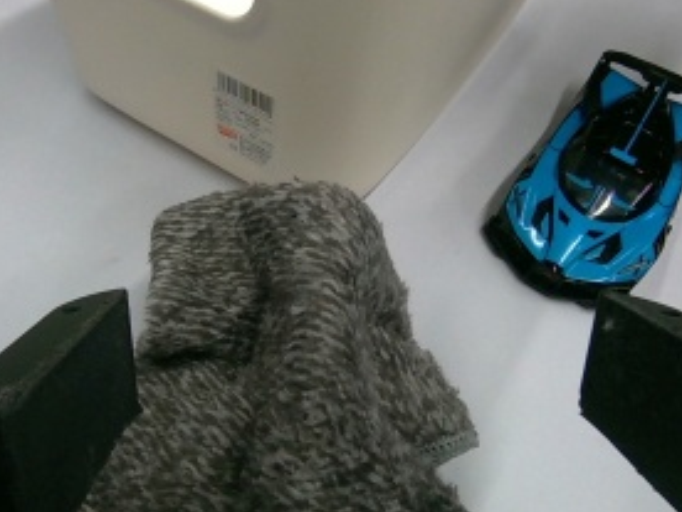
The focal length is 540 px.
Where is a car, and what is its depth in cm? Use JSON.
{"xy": [579, 226], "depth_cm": 22.8}
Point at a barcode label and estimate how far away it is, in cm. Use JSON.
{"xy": [250, 97], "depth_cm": 19.5}
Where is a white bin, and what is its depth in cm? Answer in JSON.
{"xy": [297, 87], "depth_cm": 17.8}
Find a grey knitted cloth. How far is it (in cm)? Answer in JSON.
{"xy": [270, 478], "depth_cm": 10.9}
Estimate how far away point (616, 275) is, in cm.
22.1
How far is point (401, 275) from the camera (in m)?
0.233
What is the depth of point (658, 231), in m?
0.229
